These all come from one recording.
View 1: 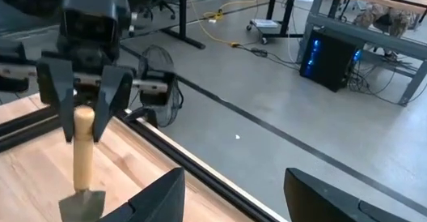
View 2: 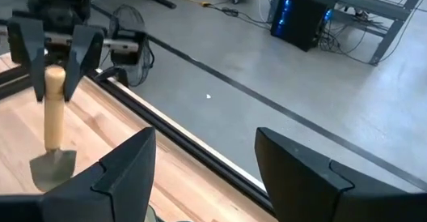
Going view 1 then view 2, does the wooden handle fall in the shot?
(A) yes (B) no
B
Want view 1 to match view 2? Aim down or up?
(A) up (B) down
B
